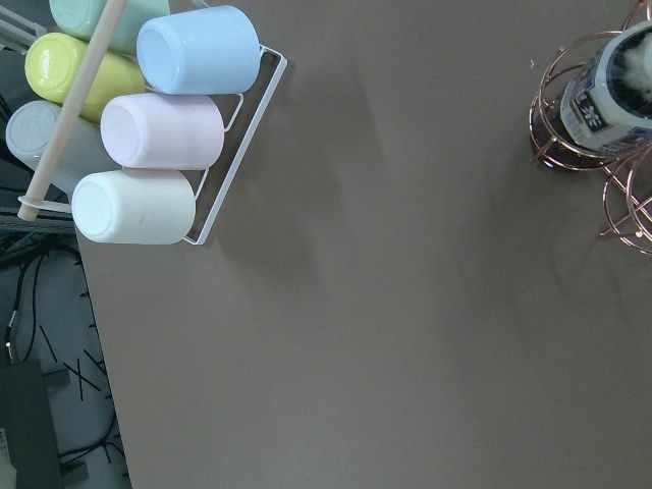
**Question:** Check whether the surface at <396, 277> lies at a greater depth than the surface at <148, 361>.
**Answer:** nope

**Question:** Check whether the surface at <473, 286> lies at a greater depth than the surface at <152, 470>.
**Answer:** nope

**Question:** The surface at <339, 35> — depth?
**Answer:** approx. 503 mm

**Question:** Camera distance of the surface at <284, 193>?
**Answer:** approx. 518 mm

